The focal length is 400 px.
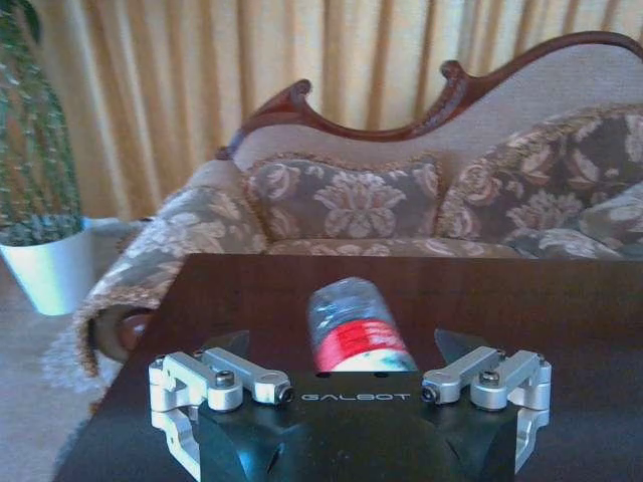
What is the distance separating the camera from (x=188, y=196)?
121.8 centimetres

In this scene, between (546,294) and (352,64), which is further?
(352,64)

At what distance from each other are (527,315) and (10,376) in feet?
5.423

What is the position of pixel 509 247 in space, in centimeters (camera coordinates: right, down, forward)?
(60.9, 0.5, 129.0)

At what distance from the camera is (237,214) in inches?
47.99

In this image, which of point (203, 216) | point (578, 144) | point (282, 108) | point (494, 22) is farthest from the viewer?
point (494, 22)

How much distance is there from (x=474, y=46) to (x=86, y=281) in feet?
6.847

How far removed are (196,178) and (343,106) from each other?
95.3 centimetres

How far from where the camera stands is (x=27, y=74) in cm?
133.5

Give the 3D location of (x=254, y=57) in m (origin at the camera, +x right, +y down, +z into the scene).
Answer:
(-0.335, -0.916, 1.914)

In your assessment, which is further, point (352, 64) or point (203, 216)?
point (352, 64)

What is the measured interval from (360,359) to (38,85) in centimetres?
164.8

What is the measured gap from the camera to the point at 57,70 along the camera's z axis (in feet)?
6.209

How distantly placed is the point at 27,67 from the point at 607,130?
1.958m

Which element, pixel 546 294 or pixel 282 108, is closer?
pixel 546 294

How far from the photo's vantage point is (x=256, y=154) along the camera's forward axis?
1477mm

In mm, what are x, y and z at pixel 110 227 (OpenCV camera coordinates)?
(-1233, -108, 2273)

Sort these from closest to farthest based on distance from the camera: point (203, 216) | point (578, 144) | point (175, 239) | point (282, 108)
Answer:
point (175, 239), point (203, 216), point (578, 144), point (282, 108)

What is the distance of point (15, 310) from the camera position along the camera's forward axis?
1654mm

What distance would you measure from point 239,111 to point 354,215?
1.013 m

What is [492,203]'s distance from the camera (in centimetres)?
134.9

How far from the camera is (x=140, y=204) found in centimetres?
222.2

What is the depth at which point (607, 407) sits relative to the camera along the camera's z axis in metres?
0.288
